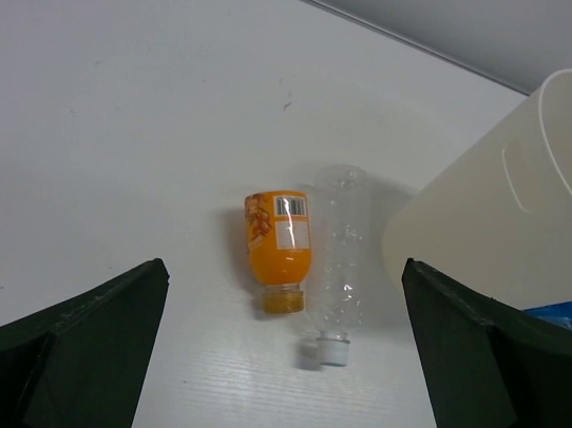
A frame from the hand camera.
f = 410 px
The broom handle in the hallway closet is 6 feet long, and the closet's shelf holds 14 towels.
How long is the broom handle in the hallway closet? The broom handle is 6 feet long.
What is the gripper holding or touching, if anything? The gripper doesn't appear to be holding or touching anything.
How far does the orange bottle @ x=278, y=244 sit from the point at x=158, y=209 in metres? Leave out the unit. 0.130
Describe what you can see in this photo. An orange bottle with a white label and barcode lies next to a clear bottle on a pale, flat surface. A large white rounded object is at the right, with something blue beneath it. Two dark gripper fingers show at the bottom left and bottom right.
